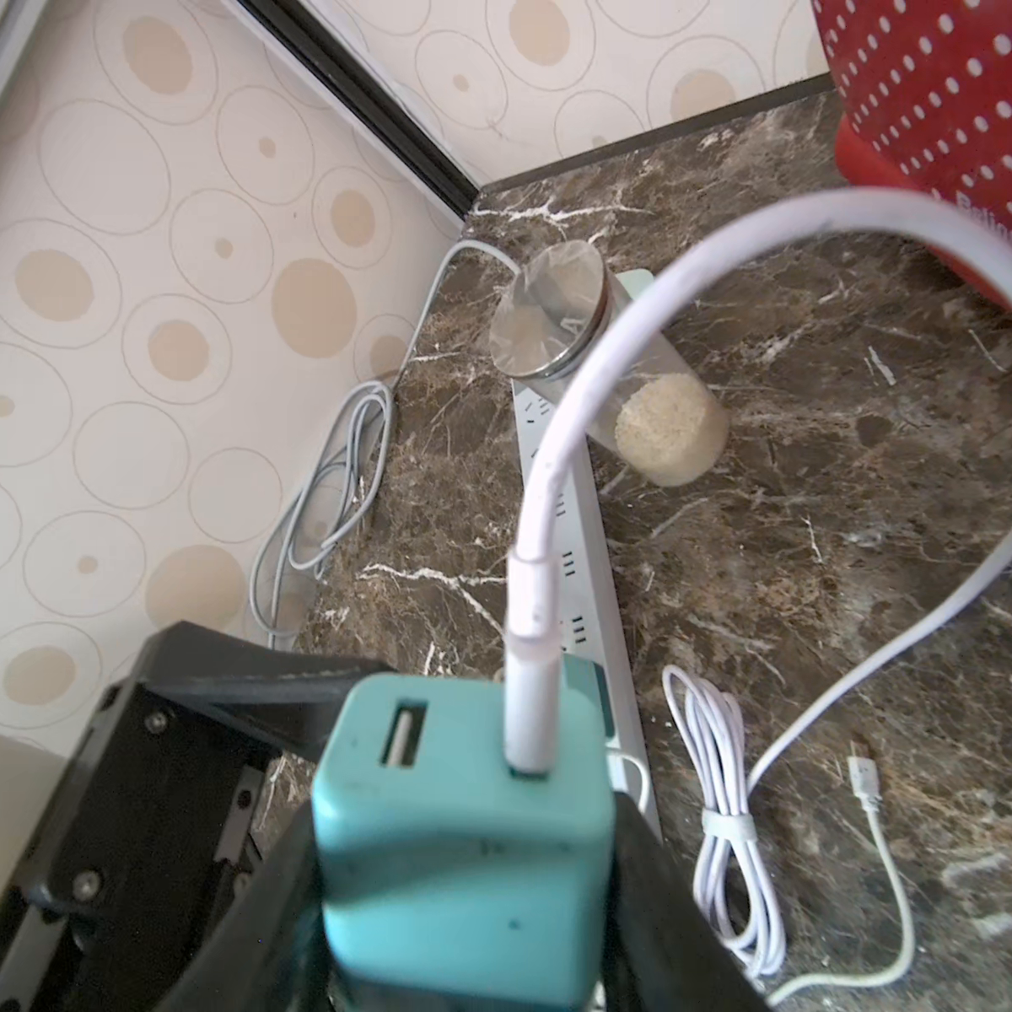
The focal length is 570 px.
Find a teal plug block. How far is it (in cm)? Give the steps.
Position in the image: (464, 852)
Opposite edges: (316, 829), (612, 852)
Apparent span = √((612 − 316)² + (852 − 829)²) = 297 px
True span ≈ 3.8 cm
Distance = focal length × true span / apparent span = 570 × 3.8 / 297 = 7.3 cm
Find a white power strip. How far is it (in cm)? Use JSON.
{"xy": [594, 630], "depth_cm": 34.4}
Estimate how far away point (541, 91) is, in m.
0.552
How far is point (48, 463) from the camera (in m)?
0.538
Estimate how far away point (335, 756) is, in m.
0.078
